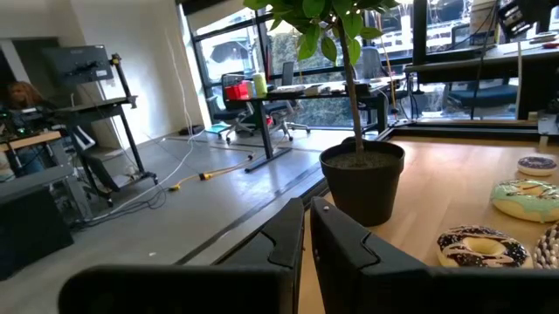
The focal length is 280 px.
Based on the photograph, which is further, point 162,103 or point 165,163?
point 162,103

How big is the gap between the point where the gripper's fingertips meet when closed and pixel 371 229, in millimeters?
301

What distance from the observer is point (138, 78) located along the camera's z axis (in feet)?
10.913

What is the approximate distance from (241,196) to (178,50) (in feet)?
8.074

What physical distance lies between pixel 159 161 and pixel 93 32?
1.566 m

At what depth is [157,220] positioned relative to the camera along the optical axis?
1802 millimetres

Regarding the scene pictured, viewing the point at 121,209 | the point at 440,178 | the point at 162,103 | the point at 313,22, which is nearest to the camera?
the point at 313,22

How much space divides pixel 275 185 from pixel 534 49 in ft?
4.959

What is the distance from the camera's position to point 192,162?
2765 millimetres

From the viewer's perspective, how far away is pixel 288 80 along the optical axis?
265.5cm

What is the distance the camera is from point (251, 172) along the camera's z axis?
2277mm

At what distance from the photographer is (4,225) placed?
4.951ft

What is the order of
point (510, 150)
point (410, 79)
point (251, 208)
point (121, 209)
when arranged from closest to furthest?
point (510, 150), point (410, 79), point (251, 208), point (121, 209)

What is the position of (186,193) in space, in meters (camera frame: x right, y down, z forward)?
(-0.719, 0.251, 2.122)

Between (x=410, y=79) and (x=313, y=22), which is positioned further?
(x=410, y=79)

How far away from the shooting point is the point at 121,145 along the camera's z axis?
2.895 metres

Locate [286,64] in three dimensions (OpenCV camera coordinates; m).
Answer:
(0.037, -0.892, 2.626)

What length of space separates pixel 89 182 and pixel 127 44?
1.813m

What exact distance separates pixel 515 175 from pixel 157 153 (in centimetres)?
332.7

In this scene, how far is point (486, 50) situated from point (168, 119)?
3.423 meters

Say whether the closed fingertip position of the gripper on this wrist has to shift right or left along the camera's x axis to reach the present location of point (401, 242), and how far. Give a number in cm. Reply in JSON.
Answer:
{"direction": "right", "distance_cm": 13.6}

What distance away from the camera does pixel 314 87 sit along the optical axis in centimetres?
184.2

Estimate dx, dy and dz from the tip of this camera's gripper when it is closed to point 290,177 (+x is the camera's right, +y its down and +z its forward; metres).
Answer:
(0.050, 0.109, 1.950)

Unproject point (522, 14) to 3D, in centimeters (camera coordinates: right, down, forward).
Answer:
(38.8, -23.5, 45.2)

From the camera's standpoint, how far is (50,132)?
1575 mm

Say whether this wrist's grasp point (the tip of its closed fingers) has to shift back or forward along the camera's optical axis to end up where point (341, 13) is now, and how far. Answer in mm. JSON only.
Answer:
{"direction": "forward", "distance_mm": 151}

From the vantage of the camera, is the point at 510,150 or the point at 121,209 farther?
the point at 121,209
